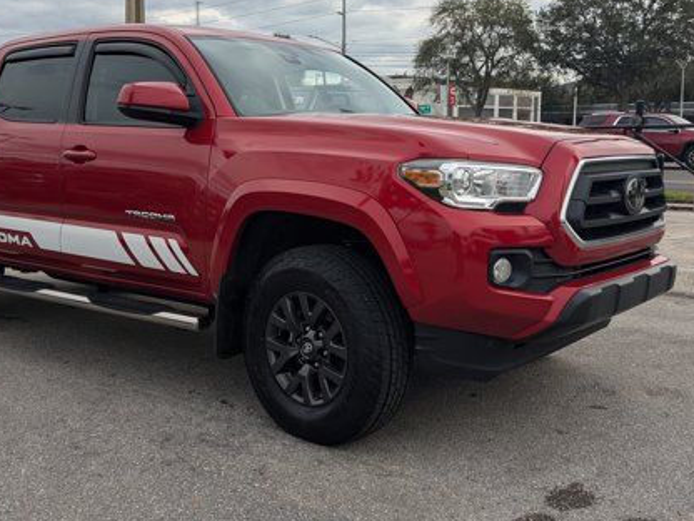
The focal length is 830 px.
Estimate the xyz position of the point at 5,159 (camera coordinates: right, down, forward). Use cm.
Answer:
(-205, -61, 493)

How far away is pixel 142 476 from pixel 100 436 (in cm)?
52

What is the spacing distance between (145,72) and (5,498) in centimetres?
230

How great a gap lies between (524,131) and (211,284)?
64.1 inches

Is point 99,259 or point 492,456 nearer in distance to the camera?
point 492,456

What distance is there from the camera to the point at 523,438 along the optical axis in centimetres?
385

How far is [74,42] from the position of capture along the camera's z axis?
190 inches

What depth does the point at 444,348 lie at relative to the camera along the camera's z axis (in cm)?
338

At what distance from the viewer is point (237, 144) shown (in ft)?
12.6

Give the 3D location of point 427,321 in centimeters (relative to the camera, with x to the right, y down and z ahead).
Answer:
(33, 24, 337)

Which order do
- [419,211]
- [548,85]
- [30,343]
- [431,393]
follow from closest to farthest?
[419,211] < [431,393] < [30,343] < [548,85]

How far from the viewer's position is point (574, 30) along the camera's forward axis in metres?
66.0

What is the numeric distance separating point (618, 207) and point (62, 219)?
2956mm

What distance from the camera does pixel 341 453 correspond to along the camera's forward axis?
3651 mm

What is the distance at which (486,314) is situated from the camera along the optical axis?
10.7 ft

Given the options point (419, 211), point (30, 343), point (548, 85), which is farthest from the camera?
point (548, 85)

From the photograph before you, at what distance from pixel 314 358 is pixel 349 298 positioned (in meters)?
0.40

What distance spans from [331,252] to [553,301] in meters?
0.96

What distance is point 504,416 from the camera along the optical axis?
4116 millimetres

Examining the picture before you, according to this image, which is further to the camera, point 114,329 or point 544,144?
point 114,329

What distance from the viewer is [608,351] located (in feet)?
17.2

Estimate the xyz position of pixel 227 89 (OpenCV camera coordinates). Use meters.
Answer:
(-0.60, -0.86, 4.12)
